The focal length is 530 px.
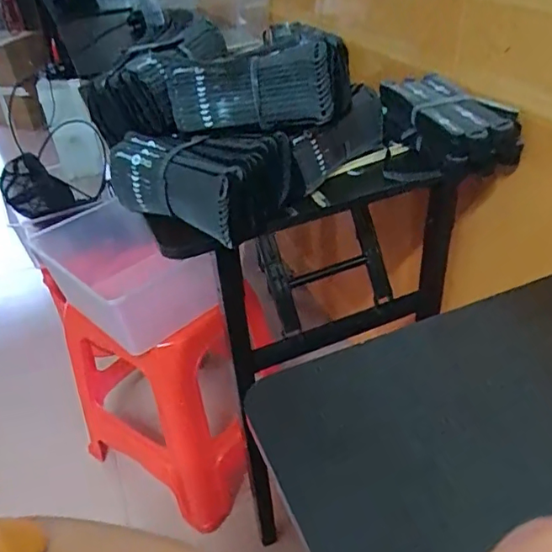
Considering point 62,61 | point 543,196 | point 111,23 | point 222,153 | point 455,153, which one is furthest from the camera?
point 62,61

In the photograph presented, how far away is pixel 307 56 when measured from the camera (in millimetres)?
633

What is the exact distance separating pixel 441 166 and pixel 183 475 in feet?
2.413

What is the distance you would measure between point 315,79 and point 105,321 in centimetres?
60.4

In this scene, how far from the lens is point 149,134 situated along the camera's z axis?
68.2 centimetres

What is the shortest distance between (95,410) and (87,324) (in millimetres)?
219

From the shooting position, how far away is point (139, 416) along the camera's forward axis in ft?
4.578

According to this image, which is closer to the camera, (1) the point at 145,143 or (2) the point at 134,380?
(1) the point at 145,143

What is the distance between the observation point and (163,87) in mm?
679

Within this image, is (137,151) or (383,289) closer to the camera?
(137,151)

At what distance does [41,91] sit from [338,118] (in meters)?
1.775

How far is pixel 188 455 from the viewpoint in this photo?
1026 millimetres

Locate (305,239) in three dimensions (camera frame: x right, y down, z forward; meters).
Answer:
(0.086, -0.109, 1.587)

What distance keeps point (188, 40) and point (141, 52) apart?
0.065 metres

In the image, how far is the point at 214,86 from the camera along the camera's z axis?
63.9cm

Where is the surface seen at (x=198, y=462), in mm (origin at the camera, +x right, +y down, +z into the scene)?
(-150, 360, 1033)

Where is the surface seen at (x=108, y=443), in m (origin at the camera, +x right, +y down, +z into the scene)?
(-0.350, 0.352, 1.122)

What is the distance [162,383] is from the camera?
3.095 ft

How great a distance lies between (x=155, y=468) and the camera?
40.52 inches

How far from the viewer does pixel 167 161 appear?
0.633 m

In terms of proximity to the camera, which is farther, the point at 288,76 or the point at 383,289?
the point at 383,289

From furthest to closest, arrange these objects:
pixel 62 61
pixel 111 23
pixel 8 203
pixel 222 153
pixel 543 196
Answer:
pixel 62 61 → pixel 111 23 → pixel 8 203 → pixel 543 196 → pixel 222 153

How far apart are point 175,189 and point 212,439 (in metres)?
0.571
